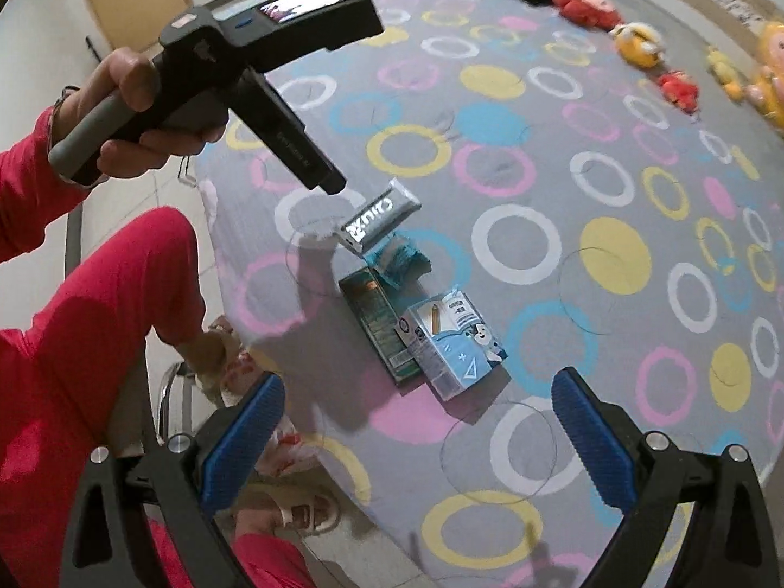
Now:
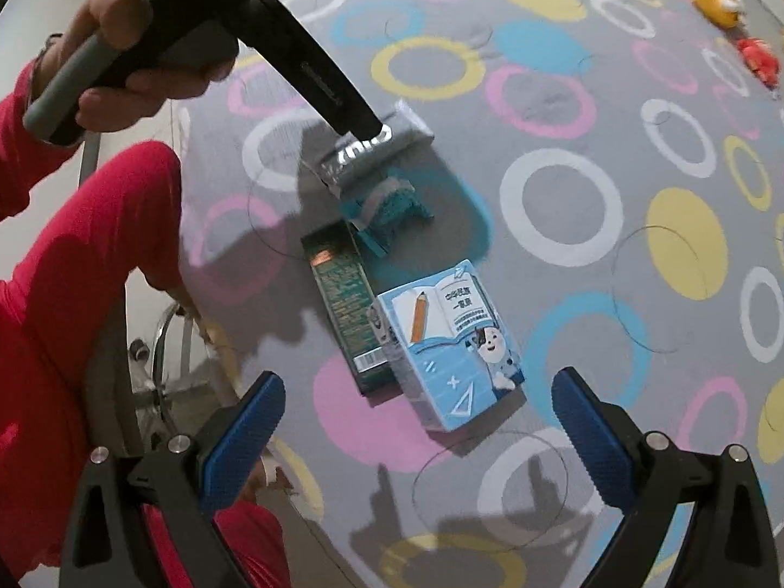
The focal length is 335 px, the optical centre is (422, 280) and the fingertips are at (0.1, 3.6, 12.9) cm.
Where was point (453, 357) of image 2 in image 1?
[459, 341]
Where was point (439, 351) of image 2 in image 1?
[450, 338]
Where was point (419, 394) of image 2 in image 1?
[441, 369]
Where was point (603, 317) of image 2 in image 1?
[556, 315]
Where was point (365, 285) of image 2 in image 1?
[390, 309]
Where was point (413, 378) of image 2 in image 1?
[436, 359]
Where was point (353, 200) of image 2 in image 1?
[372, 253]
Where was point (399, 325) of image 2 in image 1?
[423, 324]
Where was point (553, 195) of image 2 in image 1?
[509, 237]
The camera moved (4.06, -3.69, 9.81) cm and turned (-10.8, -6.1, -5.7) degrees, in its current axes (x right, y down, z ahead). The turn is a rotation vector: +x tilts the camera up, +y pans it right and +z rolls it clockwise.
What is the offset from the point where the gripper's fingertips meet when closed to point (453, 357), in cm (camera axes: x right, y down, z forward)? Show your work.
In image 1: (459, 341)
Lens distortion: small
With the camera's turn undone = (459, 341) rotated by (10.8, 6.1, 5.7) degrees = (492, 283)
Shift in y = 283 − 357 = -74 px
Pixels from centre = 283 − 280 = 3 px
Depth = (focal length × move down − pixels from centre × move ahead) / shift = (335 × (-3.69) − 3 × 9.81) / (-74) = (-1236.15 − 29.43) / (-74) = -1265.58 / (-74) = 17.1 cm
Right of the camera = (x − centre x) × depth / focal length = (453 − 422) × 17.1 / 335 = 1.6 cm
Down from the camera = (y − centre y) × depth / focal length = (357 − 280) × 17.1 / 335 = 3.9 cm
From the fingertips = (right, down, depth) − fingertips = (1.6, 3.9, 17.1) − (0.1, 3.6, 12.9) = (1.5, 0.3, 4.2) cm
If I closed now, would that point be between the fingertips? no
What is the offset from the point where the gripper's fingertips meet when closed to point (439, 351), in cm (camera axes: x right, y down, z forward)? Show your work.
In image 1: (450, 338)
Lens distortion: small
With the camera's turn undone = (450, 338) rotated by (10.8, 6.1, 5.7) degrees = (483, 279)
Shift in y = 279 − 351 = -72 px
Pixels from centre = 279 − 280 = -1 px
Depth = (focal length × move down − pixels from centre × move ahead) / shift = (335 × (-3.69) − (-1) × 9.81) / (-72) = (-1236.15 − (-9.81)) / (-72) = -1226.34 / (-72) = 17.0 cm
Right of the camera = (x − centre x) × depth / focal length = (439 − 422) × 17.0 / 335 = 0.9 cm
Down from the camera = (y − centre y) × depth / focal length = (351 − 280) × 17.0 / 335 = 3.6 cm
From the fingertips = (right, down, depth) − fingertips = (0.9, 3.6, 17.0) − (0.1, 3.6, 12.9) = (0.8, 0.0, 4.1) cm
If I closed now, would that point be between the fingertips? no
